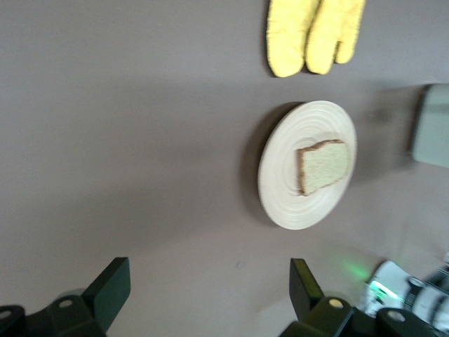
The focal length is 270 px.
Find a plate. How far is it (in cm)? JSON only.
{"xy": [318, 121], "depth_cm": 60.7}
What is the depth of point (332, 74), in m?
0.629
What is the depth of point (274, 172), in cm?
58.3
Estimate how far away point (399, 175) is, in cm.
92.5
